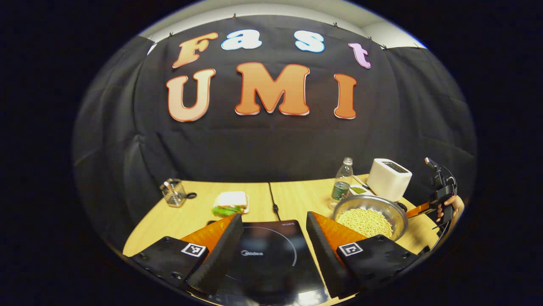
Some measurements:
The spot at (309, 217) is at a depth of 13.2 cm.
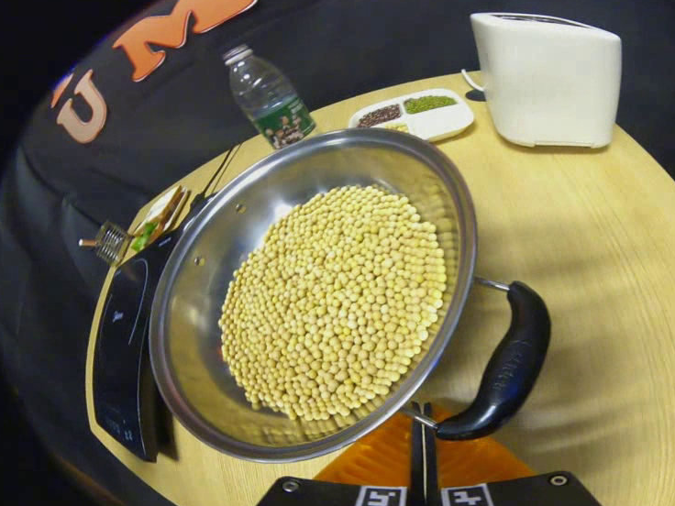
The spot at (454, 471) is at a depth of 6.4 cm.
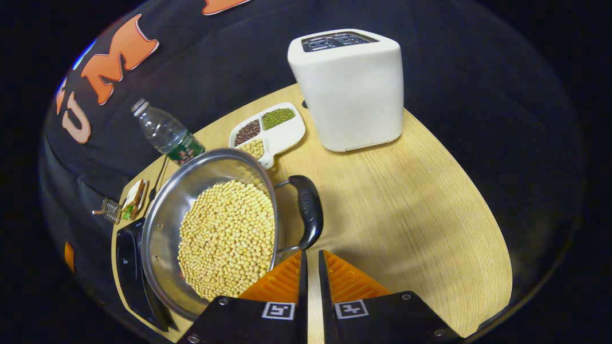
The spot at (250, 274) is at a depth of 17.4 cm.
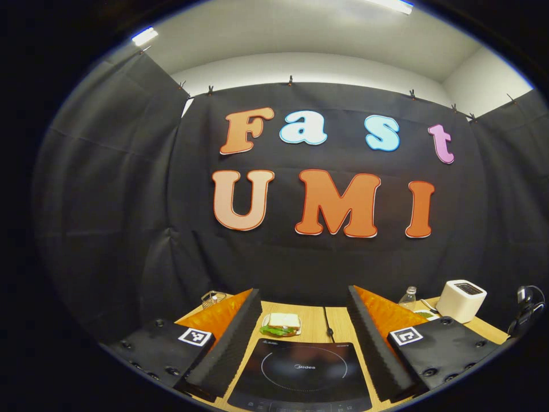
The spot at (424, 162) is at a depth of 58.7 cm.
